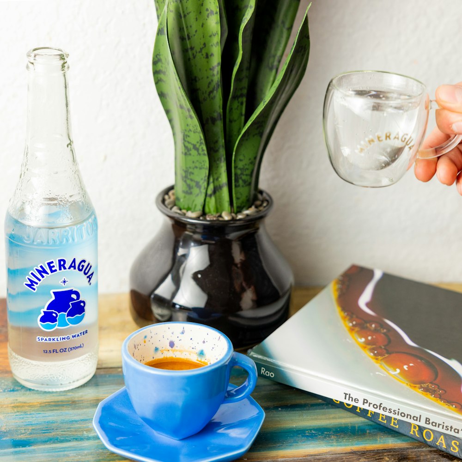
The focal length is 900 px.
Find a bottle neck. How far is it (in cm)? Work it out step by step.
Location: (48, 148)
Edges: (47, 48), (50, 224)
Size in the image = √((50 - 47)² + (224 - 48)²) = 176 px
Real size ≈ 12.8 cm
Depth = focal length · real size / size in the image = 900 · 12.8 / 176 = 65.5 cm
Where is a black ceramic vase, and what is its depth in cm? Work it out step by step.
Location: (213, 276)
Edges: (134, 262), (290, 288)
Size in the image = √((290 - 134)² + (288 - 262)²) = 158 px
Real size ≈ 12.6 cm
Depth = focal length · real size / size in the image = 900 · 12.6 / 158 = 71.8 cm
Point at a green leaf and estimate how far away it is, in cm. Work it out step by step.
Location: (267, 120)
Edges: (235, 210), (310, 4)
Size in the image = √((310 - 235)² + (210 - 4)²) = 219 px
Real size ≈ 17.1 cm
Depth = focal length · real size / size in the image = 900 · 17.1 / 219 = 70.3 cm
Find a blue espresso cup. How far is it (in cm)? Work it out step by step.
Location: (182, 387)
Edges: (124, 375), (256, 377)
Size in the image = √((256 - 124)² + (377 - 375)²) = 132 px
Real size ≈ 8.8 cm
Depth = focal length · real size / size in the image = 900 · 8.8 / 132 = 60.0 cm
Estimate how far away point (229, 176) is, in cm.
72.2
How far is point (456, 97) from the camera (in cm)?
62.9
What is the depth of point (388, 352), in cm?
68.5
